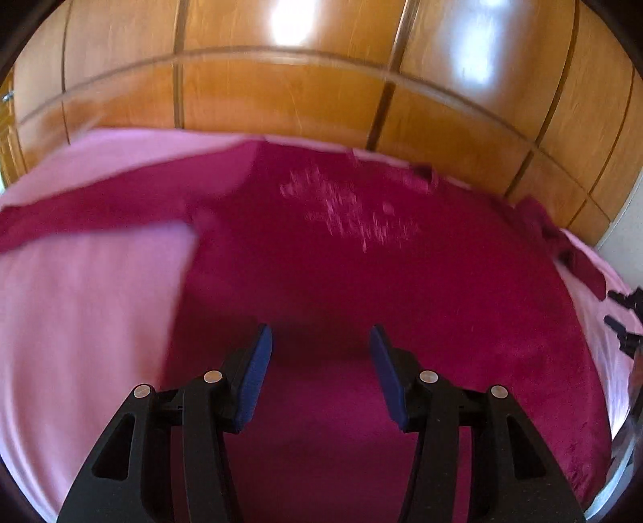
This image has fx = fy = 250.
1. Depth reading at the dark magenta long-sleeved shirt near column 341, row 261? Answer 'n/a' if you can't see it.
6.7 inches
2. Any glossy orange-brown wooden panelled wall in view?
yes
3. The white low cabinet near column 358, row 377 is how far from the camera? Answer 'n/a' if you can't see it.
n/a
